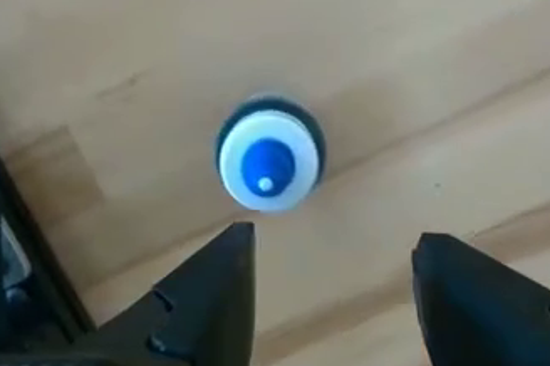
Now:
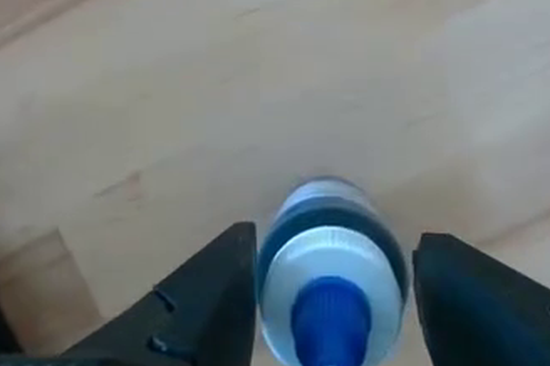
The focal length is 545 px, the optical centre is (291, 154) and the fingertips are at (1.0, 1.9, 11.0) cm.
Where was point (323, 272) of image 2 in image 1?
[265, 136]
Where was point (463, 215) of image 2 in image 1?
[389, 116]
